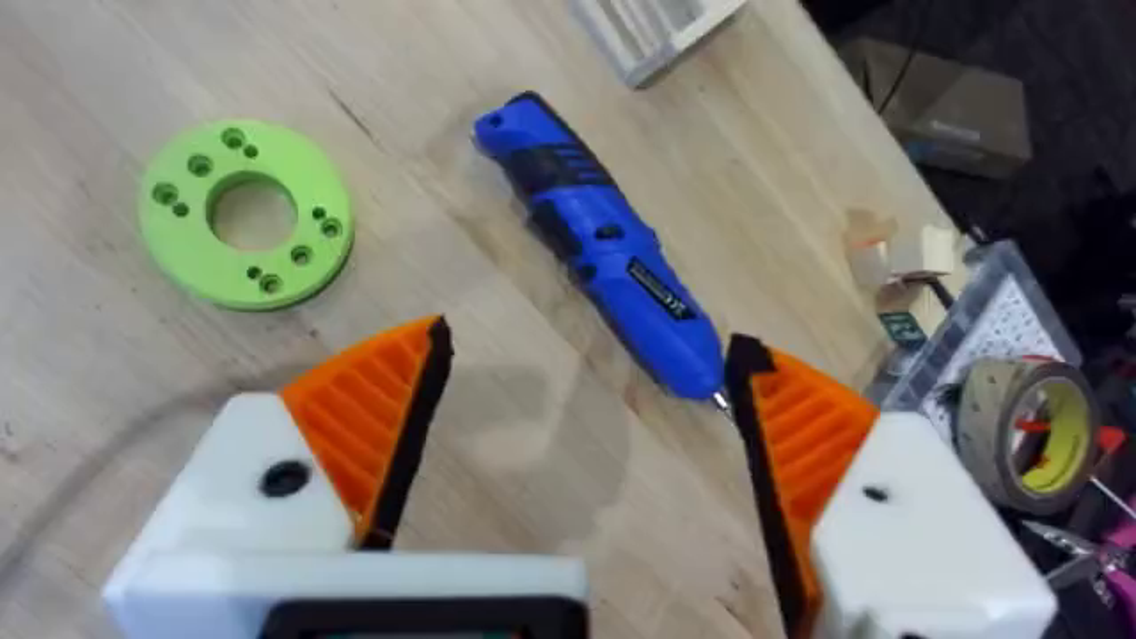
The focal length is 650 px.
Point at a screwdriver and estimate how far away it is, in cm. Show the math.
Position in the image: (595, 249)
Edges: (497, 107), (720, 395)
Apparent span = sqrt((720 - 497)^2 + (395 - 107)^2) = 364 px
True span ≈ 20.1 cm
Depth = focal length * true span / apparent span = 650 * 20.1 / 364 = 35.9 cm
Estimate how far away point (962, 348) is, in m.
0.472
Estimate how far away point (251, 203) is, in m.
0.313
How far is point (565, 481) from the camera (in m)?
0.372
